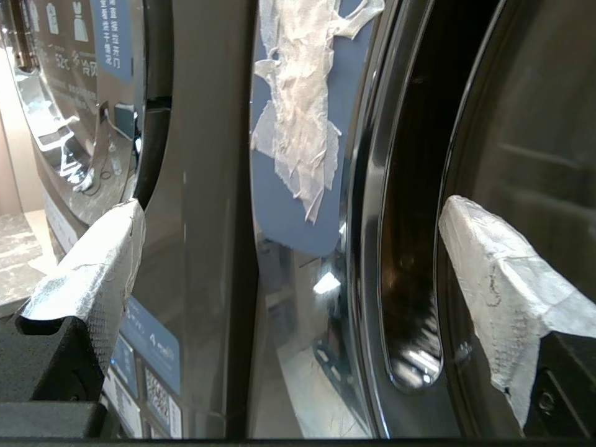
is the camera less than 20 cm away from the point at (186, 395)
No
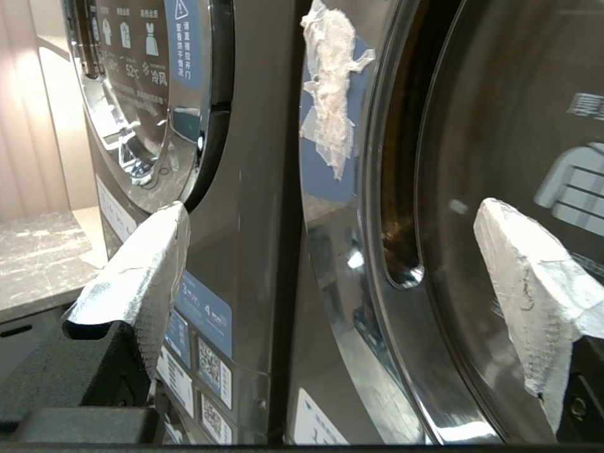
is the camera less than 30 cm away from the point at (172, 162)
No
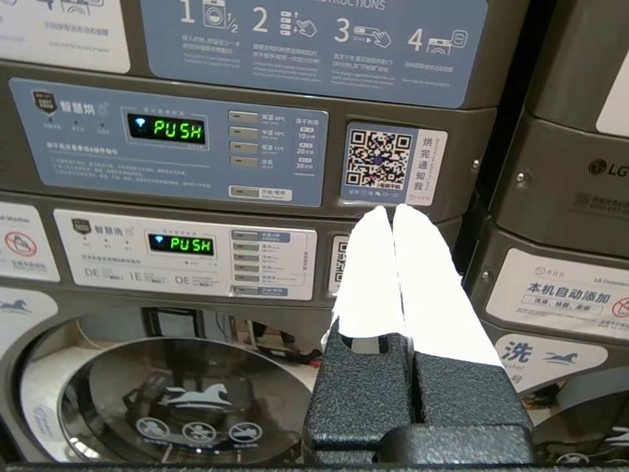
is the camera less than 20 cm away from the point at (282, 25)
No
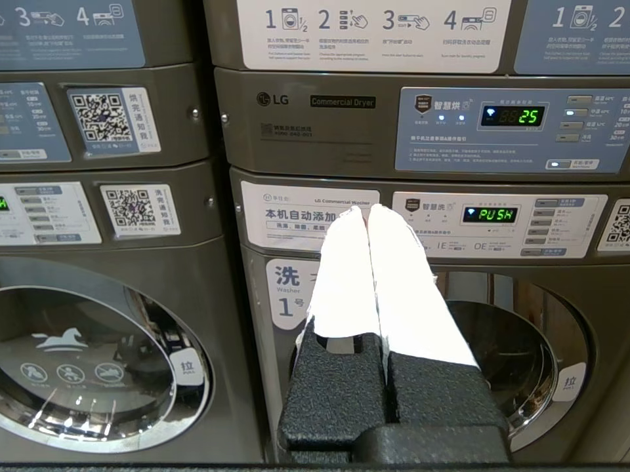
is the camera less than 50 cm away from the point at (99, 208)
No
